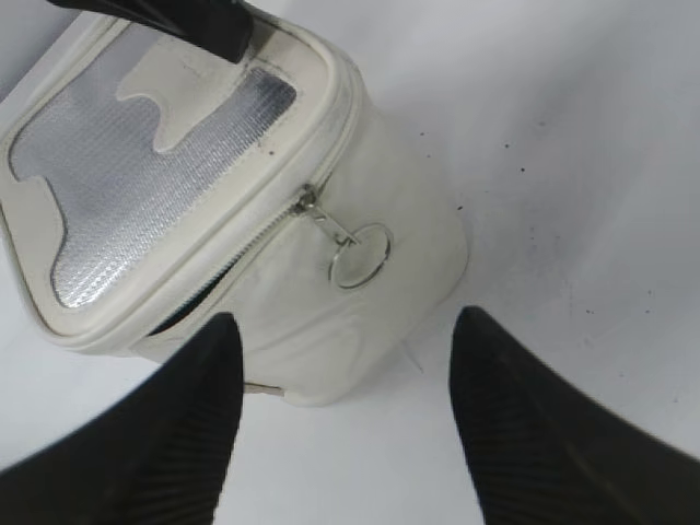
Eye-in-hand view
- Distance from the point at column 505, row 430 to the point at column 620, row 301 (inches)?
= 5.5
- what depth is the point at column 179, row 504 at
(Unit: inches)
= 3.2
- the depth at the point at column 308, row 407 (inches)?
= 9.6
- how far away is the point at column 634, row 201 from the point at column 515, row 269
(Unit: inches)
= 2.1
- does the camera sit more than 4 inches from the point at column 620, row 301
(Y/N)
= Y.
